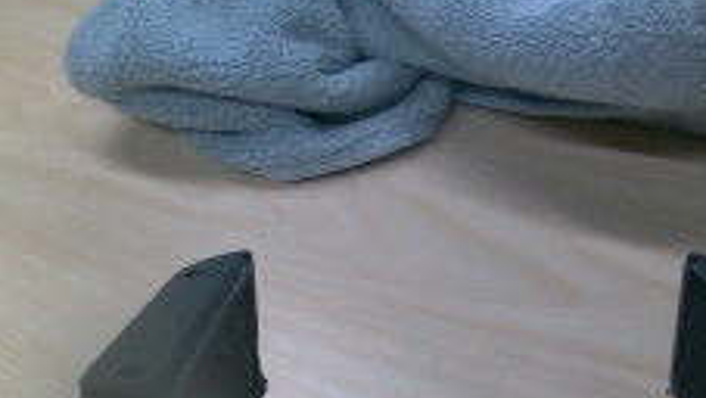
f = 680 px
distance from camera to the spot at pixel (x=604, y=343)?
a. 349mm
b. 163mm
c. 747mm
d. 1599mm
b
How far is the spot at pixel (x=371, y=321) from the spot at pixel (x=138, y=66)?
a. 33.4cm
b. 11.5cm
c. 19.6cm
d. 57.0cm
b
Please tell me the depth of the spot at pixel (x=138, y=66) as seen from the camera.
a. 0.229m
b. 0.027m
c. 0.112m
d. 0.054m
a
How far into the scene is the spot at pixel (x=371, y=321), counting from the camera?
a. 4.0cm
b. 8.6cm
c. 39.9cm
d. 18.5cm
d
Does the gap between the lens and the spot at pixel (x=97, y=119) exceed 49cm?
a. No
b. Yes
a
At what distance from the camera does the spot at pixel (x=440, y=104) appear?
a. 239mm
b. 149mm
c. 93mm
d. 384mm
a
